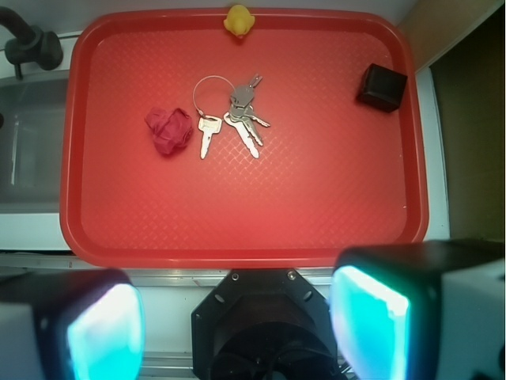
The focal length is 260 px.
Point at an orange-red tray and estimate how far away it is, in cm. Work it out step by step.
Position in the image: (237, 213)
Edge pixels: (64, 138), (421, 138)
Apparent span = 421 − 64 = 357 px
True span ≈ 40.8 cm
Distance = focal length × true span ÷ apparent span = 260 × 40.8 ÷ 357 = 29.7 cm
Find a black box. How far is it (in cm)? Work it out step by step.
Position in the image: (381, 88)
Edge pixels: (361, 82), (403, 95)
Apparent span = √((403 − 361)² + (95 − 82)²) = 44 px
True span ≈ 5.0 cm
Distance = focal length × true span ÷ apparent span = 260 × 5.0 ÷ 44 = 29.5 cm
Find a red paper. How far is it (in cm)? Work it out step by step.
Position in the image: (169, 129)
Edge pixels: (164, 109), (180, 150)
Apparent span = √((180 − 164)² + (150 − 109)²) = 44 px
True span ≈ 4.9 cm
Distance = focal length × true span ÷ apparent span = 260 × 4.9 ÷ 44 = 29.0 cm
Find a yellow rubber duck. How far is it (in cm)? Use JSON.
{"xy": [237, 20], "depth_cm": 29.4}
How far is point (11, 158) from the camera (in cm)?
29.5
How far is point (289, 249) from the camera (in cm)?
28.8
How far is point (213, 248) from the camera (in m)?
0.289
